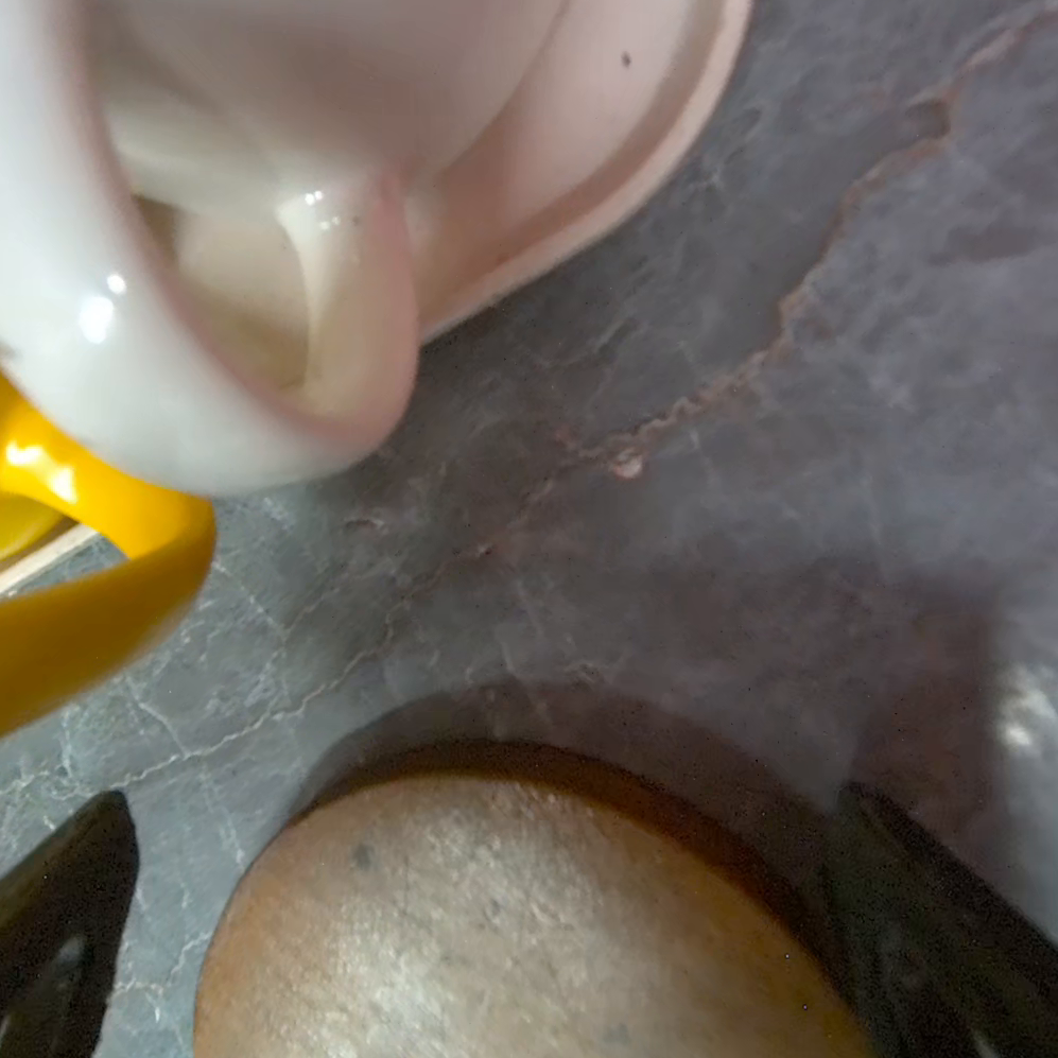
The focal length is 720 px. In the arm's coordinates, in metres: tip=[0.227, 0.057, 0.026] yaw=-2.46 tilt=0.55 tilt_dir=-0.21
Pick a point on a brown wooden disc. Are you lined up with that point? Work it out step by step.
Brown wooden disc: pixel (473, 926)
Where the gripper would land: (481, 807)
Offset right in the image ~ -0.001 m
Offset up in the image ~ -0.017 m
Image right, in the arm's axes = (cos(yaw), sin(yaw)) = (cos(-2.46), sin(-2.46)) = (-0.777, -0.630)
Image up, in the arm's axes = (-sin(yaw), cos(yaw)) = (0.630, -0.777)
Move = offset right * image right + offset up * image up = -0.001 * (-0.777, -0.630) + (-0.017) * (0.630, -0.777) = (-0.010, 0.014) m
Target = tip + move = (0.227, 0.057) + (-0.010, 0.014) = (0.217, 0.071) m
Length of the move = sqrt((-0.010)**2 + 0.014**2) = 0.017 m
Lined up (within 0.02 m)? 0.017 < 0.02, so yes
